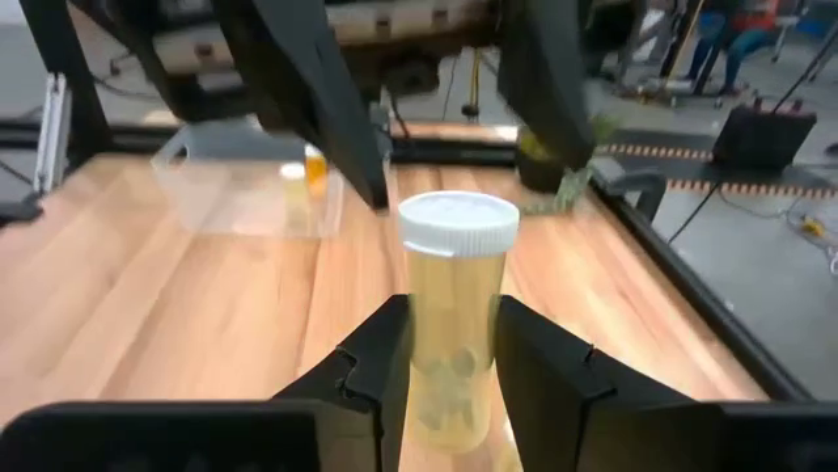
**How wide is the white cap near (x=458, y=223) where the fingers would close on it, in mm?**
26 mm

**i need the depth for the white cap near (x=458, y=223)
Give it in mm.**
90 mm

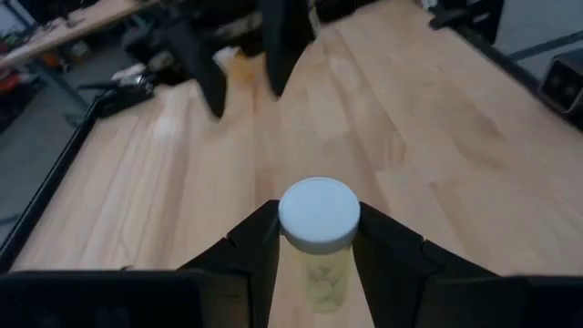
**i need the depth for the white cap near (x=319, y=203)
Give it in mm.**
96 mm

